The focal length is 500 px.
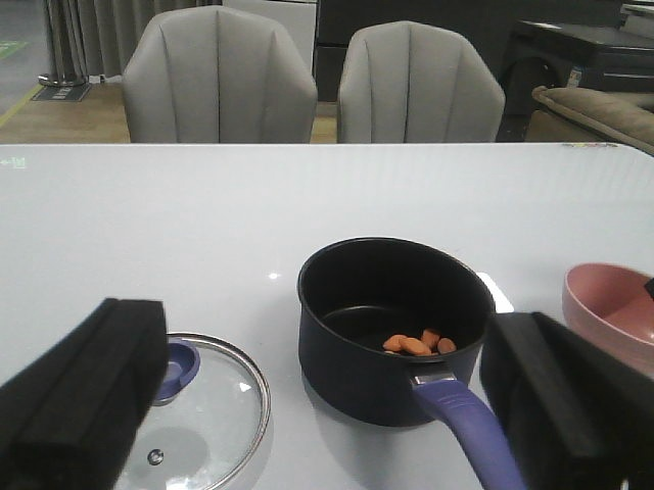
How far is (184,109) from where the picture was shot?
131.6cm

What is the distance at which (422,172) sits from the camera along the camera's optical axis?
886 mm

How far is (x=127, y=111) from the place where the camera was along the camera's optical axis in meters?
1.215

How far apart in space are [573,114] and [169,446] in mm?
1736

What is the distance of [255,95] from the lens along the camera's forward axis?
134.4 centimetres

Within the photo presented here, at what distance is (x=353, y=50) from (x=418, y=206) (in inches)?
28.42

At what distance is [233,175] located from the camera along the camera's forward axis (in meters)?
0.812

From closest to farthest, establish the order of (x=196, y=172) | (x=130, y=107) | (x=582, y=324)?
1. (x=582, y=324)
2. (x=196, y=172)
3. (x=130, y=107)

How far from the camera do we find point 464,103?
4.621 feet

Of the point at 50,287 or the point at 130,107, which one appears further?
the point at 130,107

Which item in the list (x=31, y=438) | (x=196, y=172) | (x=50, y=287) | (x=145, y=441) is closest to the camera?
(x=31, y=438)

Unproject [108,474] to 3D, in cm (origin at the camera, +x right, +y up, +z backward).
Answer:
(-3.4, -4.0, -7.9)

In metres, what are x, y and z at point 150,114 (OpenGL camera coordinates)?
(-0.435, 0.264, -1.238)

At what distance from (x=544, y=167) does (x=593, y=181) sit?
85mm

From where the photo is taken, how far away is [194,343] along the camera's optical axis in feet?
1.566

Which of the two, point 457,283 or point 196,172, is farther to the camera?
point 196,172

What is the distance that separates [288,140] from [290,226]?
2.300 feet

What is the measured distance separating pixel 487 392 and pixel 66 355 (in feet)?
0.259

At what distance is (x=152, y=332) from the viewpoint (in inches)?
3.80

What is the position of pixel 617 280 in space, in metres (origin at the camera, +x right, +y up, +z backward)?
(0.311, -0.062, -0.542)

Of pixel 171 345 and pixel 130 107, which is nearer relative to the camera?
pixel 171 345

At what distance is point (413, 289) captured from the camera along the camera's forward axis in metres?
0.511

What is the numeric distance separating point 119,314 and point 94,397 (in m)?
0.023
